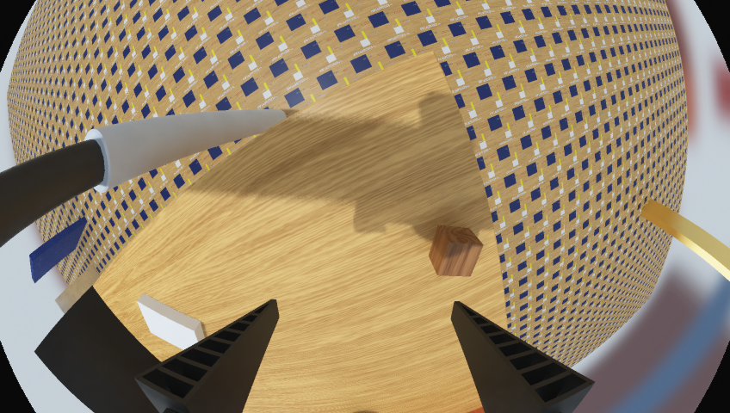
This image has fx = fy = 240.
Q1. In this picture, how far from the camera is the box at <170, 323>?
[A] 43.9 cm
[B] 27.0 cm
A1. [B]

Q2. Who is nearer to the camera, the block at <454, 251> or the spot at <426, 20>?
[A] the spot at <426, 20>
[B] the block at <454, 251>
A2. [B]

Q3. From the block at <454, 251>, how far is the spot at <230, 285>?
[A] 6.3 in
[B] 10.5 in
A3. [B]

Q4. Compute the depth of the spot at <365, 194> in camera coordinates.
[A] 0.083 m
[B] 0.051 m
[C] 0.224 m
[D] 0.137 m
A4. [C]

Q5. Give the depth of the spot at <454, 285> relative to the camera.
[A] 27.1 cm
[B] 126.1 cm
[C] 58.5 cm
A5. [A]

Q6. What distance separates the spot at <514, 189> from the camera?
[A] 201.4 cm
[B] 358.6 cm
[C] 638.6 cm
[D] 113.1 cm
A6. [D]

